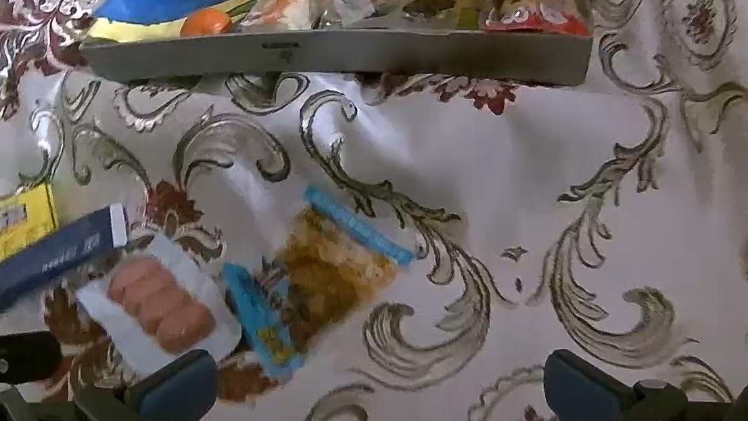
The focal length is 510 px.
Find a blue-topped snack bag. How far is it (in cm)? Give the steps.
Location: (335, 262)
Edge pixels: (244, 334), (365, 220)
Size in the image = sqrt((365 - 244)**2 + (334 - 220)**2) = 166 px
Actual size ~ 8.6 cm
Depth = focal length * actual size / size in the image = 510 * 8.6 / 166 = 26.4 cm
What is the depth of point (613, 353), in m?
0.203
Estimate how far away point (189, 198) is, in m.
0.269
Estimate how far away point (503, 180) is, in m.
0.254
